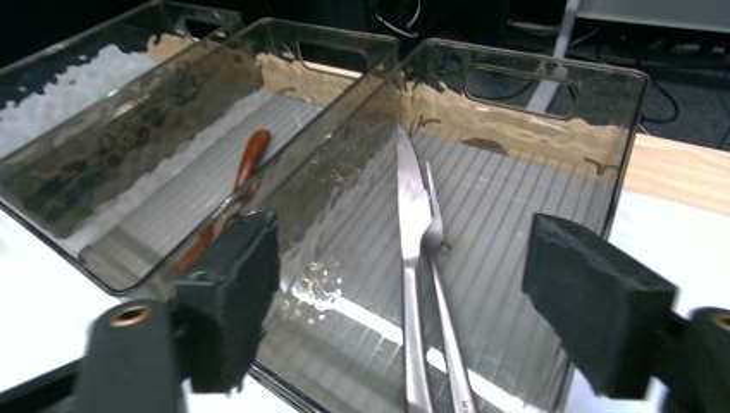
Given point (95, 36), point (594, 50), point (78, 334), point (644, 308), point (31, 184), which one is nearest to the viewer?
point (644, 308)

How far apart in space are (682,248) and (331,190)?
225 millimetres

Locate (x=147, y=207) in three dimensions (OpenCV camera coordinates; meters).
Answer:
(-0.185, 0.001, 0.317)

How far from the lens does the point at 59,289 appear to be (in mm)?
271

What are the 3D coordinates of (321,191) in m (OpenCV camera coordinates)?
(-0.029, -0.010, 0.247)

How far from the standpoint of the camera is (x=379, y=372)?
0.673 ft

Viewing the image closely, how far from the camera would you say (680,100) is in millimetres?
1348

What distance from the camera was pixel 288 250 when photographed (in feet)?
0.78

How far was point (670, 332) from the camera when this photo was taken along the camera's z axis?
0.06m

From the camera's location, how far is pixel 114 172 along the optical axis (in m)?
0.30

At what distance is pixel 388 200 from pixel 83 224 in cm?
25.4

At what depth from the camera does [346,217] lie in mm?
280

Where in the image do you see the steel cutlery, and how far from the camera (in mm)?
(417, 258), 232 mm

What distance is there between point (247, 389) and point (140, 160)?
0.687 ft

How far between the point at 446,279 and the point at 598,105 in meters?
0.16

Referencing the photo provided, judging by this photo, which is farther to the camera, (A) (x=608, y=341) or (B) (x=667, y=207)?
(B) (x=667, y=207)

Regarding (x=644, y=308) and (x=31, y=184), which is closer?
(x=644, y=308)

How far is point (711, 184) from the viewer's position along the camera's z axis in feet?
0.92
